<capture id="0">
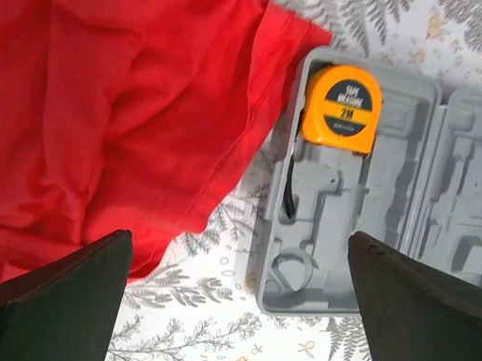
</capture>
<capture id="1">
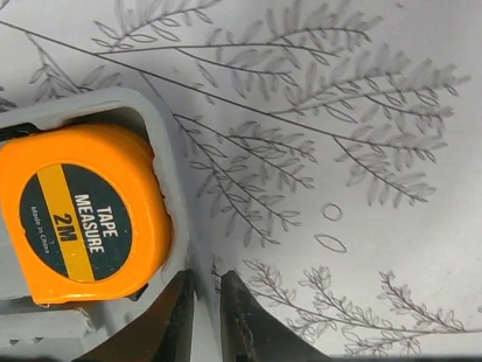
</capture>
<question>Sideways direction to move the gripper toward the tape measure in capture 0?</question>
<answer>right</answer>
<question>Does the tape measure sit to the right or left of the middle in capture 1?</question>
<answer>left</answer>
